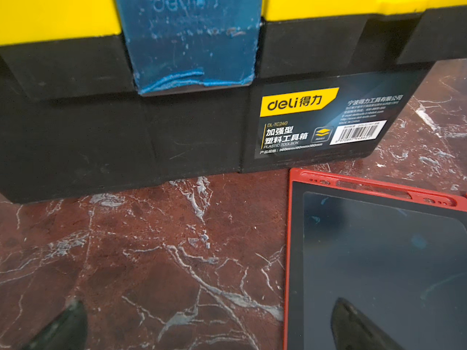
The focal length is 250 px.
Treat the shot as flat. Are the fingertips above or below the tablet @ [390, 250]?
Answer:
below
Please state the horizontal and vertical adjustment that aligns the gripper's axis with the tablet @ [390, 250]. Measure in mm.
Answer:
right: 133; down: 42
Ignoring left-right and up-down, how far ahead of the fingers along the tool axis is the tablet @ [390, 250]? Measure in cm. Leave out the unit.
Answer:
7.2
